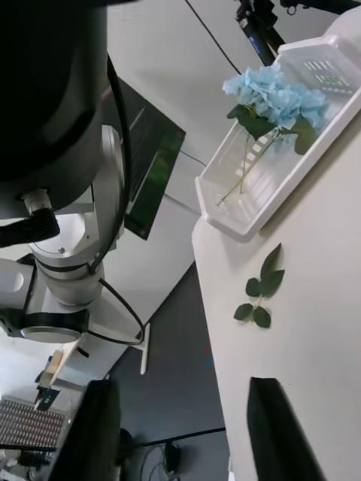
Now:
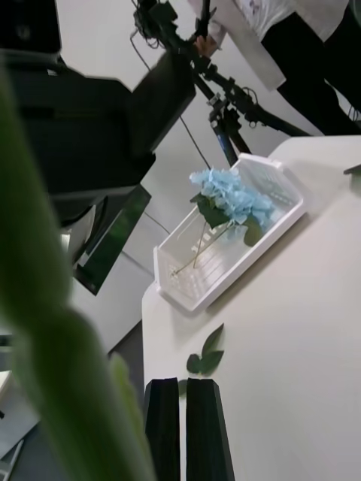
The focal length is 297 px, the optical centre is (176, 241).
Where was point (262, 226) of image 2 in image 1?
[315, 128]
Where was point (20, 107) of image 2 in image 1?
out of view
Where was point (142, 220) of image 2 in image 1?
[180, 160]
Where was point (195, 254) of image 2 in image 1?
[241, 177]
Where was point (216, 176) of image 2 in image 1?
[254, 77]
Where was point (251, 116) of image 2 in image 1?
[288, 1]
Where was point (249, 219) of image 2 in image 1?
[298, 122]
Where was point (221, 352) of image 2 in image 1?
[282, 271]
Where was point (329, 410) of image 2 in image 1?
out of view
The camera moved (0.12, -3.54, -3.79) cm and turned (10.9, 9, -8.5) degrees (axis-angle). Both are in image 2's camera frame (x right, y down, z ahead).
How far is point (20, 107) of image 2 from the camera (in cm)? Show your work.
In image 1: out of view, so can't triangulate
Depth by eye ≈ 14.0 cm
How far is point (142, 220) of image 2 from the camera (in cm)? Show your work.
In image 1: (180, 160)
Lens distortion: small
With the camera's turn undone = (180, 160) rotated by (-10.9, -9, 8.5) degrees = (141, 216)
Parallax in y = 216 - 220 = -4 px, too small to triangulate
Depth by eye ≈ 243.7 cm
